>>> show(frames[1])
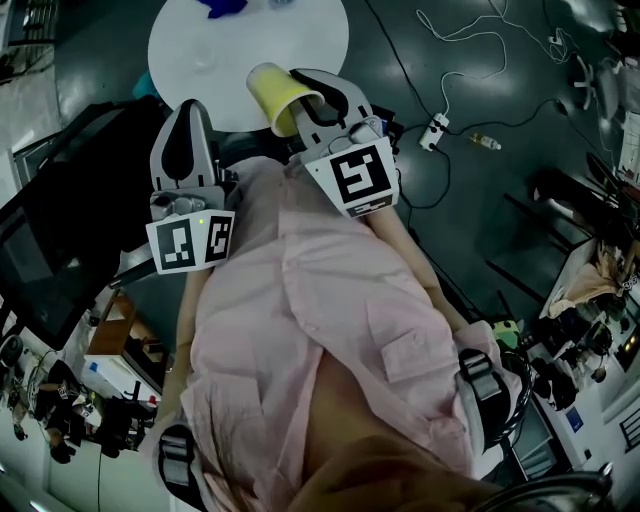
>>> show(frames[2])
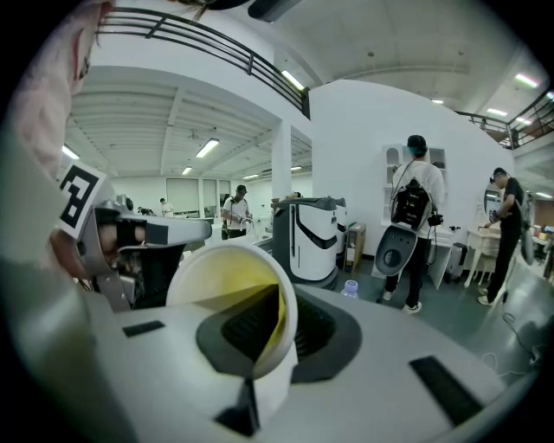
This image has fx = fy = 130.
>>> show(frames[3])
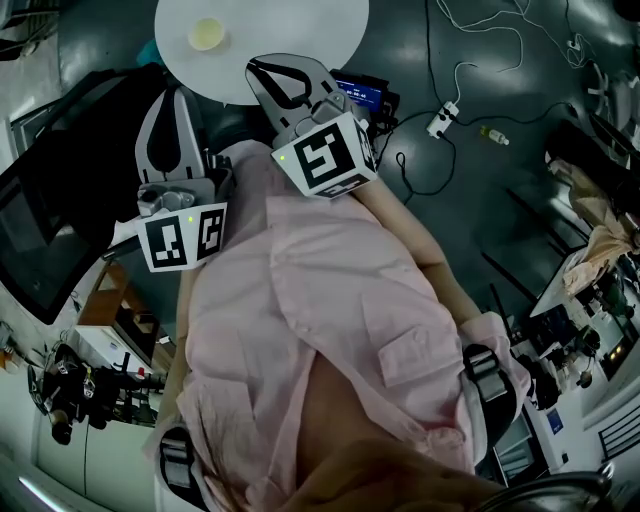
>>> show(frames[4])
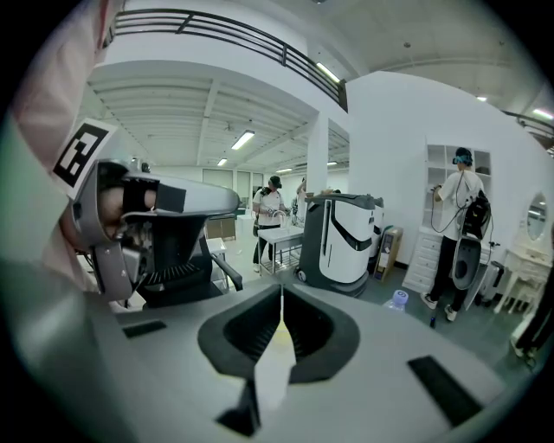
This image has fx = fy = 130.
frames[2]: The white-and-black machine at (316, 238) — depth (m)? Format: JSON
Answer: {"value_m": 1.19}
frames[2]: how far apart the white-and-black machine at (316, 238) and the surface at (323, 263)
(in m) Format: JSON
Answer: {"value_m": 0.28}
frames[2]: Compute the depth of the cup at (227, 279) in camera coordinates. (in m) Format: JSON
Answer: {"value_m": 0.11}
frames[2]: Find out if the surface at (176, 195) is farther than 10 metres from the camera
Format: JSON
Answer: {"value": false}
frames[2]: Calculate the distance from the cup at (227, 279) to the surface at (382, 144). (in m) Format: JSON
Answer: {"value_m": 2.55}
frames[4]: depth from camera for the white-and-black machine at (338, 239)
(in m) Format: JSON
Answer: {"value_m": 1.10}
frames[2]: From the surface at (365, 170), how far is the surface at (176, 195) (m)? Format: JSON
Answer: {"value_m": 6.54}
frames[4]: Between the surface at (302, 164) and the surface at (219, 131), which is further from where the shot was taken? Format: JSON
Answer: {"value": "surface at (302, 164)"}
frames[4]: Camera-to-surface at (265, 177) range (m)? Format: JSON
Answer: {"value_m": 5.45}
